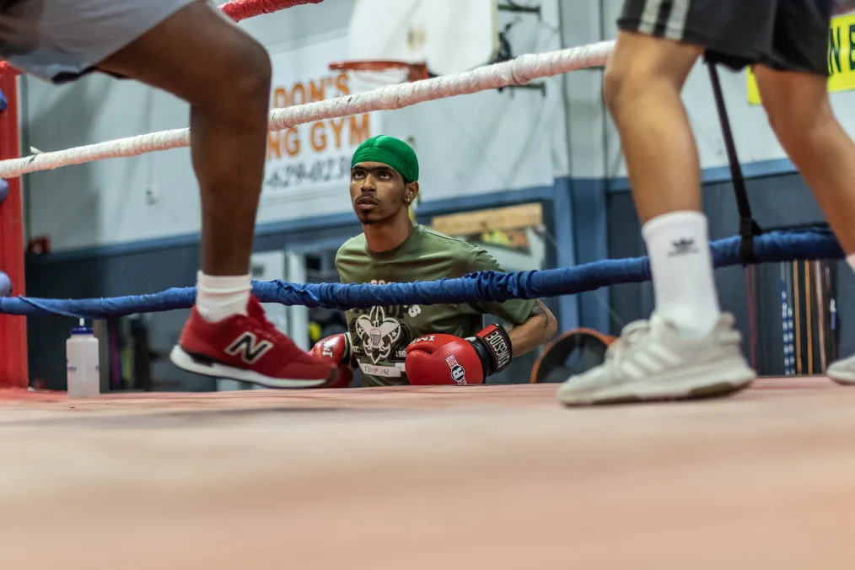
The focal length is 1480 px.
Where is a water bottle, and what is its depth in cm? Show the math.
Pixel: (82, 362)
Endpoints: (80, 319), (83, 397)
Size in pixels = sqrt((83 - 80)^2 + (397 - 319)^2) = 78 px
True size ≈ 18.3 cm
Depth = focal length * true size / size in pixels = 1480 * 18.3 / 78 = 347.2 cm
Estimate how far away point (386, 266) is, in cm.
412.9
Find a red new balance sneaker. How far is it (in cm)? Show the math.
Pixel: (248, 352)
Endpoints: (181, 336), (333, 372)
Size in pixels = sqrt((333 - 181)^2 + (372 - 336)^2) = 156 px
True size ≈ 26.7 cm
Depth = focal length * true size / size in pixels = 1480 * 26.7 / 156 = 253.3 cm
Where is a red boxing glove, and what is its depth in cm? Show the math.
Pixel: (457, 357)
Endpoints: (405, 366), (510, 349)
Size in pixels = sqrt((510 - 405)^2 + (366 - 349)^2) = 106 px
True size ≈ 26.5 cm
Depth = focal length * true size / size in pixels = 1480 * 26.5 / 106 = 370.0 cm
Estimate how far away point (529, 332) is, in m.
4.045
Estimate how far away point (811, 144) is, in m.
2.515
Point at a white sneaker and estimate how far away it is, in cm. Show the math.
Pixel: (663, 366)
Endpoints: (558, 388), (741, 352)
Size in pixels = sqrt((741 - 558)^2 + (388 - 352)^2) = 187 px
True size ≈ 27.5 cm
Depth = focal length * true size / size in pixels = 1480 * 27.5 / 187 = 217.6 cm
